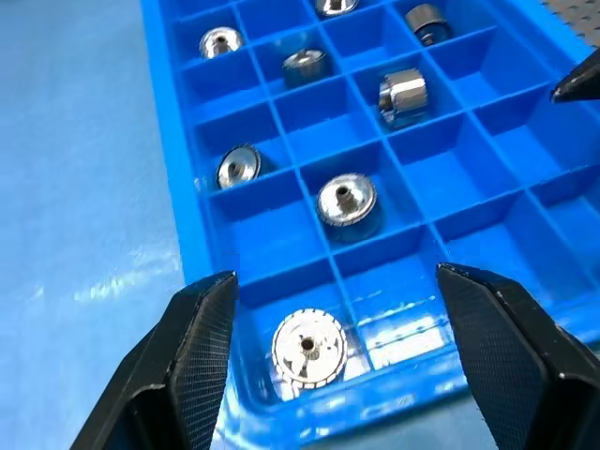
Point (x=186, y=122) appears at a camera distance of 0.221m.
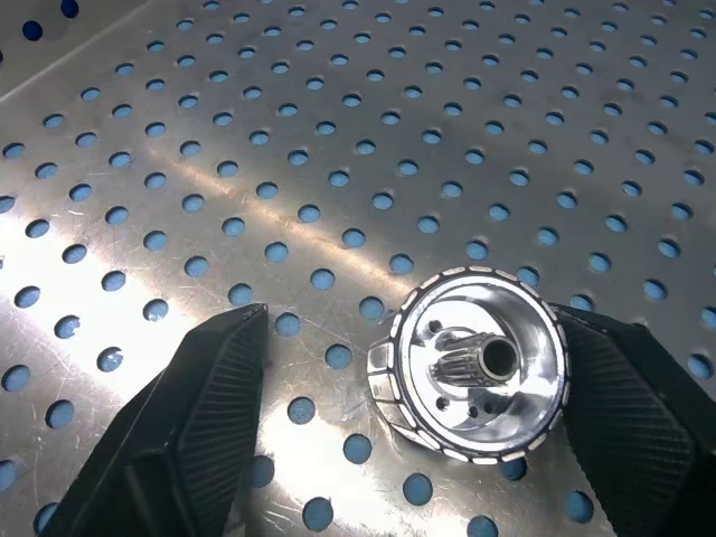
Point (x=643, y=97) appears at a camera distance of 0.159m.
